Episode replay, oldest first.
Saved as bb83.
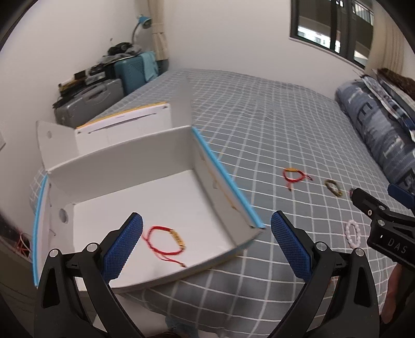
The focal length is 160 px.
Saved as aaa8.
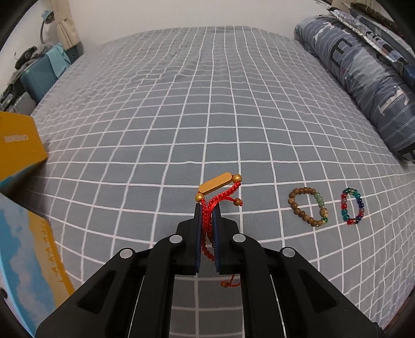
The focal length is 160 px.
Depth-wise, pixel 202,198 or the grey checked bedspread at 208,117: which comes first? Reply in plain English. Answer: Comparing how far pixel 202,198 and the grey checked bedspread at 208,117 are from the camera, the nearer is pixel 202,198.
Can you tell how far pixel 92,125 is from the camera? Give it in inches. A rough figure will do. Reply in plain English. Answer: Pixel 92,125 is at a depth of 11 inches.
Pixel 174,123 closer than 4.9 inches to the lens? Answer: No
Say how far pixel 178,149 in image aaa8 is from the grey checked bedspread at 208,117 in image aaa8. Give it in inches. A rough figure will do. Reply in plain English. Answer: Pixel 178,149 in image aaa8 and the grey checked bedspread at 208,117 in image aaa8 sit about 4 inches from each other.
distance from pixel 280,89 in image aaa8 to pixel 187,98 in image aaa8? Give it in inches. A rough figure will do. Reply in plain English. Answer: The Euclidean distance from pixel 280,89 in image aaa8 to pixel 187,98 in image aaa8 measures 10 inches.
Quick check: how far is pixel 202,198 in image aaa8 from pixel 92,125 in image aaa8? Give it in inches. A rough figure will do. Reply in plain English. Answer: Going straight from pixel 202,198 in image aaa8 to pixel 92,125 in image aaa8 covers 12 inches.
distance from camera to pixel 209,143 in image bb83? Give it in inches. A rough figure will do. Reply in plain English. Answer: Pixel 209,143 in image bb83 is at a depth of 19 inches.
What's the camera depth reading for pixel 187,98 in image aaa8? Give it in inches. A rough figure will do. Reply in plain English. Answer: The estimated depth of pixel 187,98 in image aaa8 from the camera is 12 inches.
